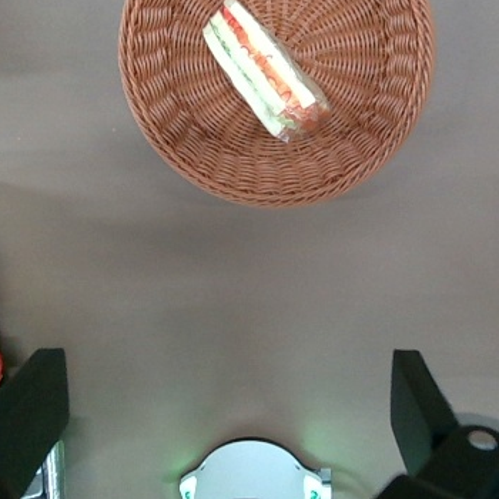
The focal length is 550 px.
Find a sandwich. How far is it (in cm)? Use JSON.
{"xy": [264, 67], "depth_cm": 47.9}
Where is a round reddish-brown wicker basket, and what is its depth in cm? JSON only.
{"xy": [171, 103], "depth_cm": 56.5}
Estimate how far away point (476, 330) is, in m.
0.668
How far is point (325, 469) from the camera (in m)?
0.735
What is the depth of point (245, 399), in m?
0.701
